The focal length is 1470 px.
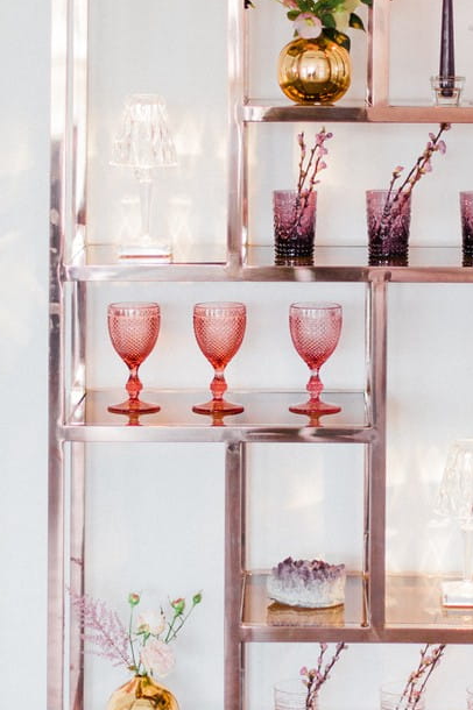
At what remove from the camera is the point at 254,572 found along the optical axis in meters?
2.79

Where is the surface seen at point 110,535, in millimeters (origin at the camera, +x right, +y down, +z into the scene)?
(-238, 341, 2813)

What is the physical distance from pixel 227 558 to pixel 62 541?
11.0 inches

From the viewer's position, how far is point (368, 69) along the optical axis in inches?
95.8

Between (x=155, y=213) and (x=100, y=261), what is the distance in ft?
0.82

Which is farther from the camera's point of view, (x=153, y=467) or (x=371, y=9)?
(x=153, y=467)

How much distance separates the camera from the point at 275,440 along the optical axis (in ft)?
8.04

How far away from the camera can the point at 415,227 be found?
2.73 m

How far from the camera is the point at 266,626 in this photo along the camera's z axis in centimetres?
249

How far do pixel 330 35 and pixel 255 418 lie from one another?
2.18 feet

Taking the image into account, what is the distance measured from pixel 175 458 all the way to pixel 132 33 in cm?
80

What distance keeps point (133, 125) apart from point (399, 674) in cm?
115

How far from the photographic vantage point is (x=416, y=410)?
9.05 feet

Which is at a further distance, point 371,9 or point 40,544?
point 40,544

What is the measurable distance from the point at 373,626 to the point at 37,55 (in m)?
1.20

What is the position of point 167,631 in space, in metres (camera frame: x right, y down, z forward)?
(-0.13, 0.52, 2.82)

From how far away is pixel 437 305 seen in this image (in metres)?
2.74

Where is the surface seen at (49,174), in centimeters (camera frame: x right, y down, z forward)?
(-33, -32, 258)

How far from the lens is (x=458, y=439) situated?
8.85 feet

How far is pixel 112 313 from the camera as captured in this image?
253 centimetres
